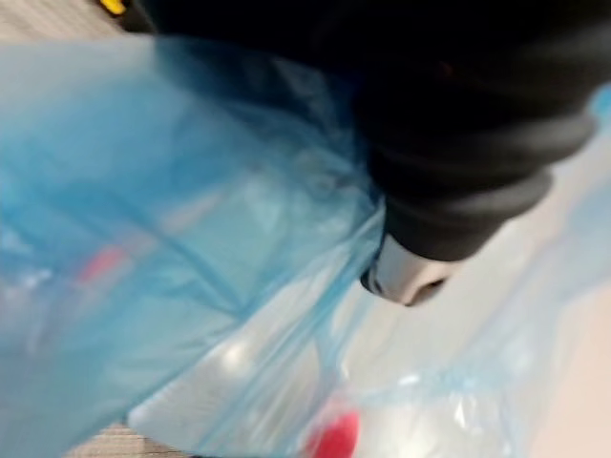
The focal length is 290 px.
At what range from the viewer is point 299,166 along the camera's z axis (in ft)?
0.400

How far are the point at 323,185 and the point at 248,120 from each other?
4.0 cm

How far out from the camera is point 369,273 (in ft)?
0.400

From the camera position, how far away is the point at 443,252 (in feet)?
0.284

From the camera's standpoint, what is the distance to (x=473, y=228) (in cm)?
7.6

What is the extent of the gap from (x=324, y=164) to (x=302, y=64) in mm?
52

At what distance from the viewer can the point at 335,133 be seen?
0.292 feet

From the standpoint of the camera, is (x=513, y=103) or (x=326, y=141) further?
(x=326, y=141)

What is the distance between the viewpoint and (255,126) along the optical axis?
0.107 m

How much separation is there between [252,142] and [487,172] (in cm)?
9.9

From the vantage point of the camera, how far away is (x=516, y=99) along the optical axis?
4.8cm

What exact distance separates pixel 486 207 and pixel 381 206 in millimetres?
47

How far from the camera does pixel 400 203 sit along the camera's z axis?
0.256ft

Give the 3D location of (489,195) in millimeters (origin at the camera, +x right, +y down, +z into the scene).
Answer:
(40, -10, 67)

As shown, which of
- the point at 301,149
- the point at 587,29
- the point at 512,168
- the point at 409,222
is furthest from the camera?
the point at 301,149

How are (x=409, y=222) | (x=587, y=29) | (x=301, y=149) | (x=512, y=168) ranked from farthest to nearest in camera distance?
(x=301, y=149) → (x=409, y=222) → (x=512, y=168) → (x=587, y=29)

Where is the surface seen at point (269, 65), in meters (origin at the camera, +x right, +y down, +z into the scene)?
(-0.010, -0.038, 0.064)

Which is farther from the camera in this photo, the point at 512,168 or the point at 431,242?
the point at 431,242

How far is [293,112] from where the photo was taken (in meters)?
0.082

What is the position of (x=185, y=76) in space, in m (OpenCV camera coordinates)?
(-0.032, -0.039, 0.070)

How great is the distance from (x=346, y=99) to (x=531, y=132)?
0.123ft

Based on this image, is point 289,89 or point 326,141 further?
point 326,141
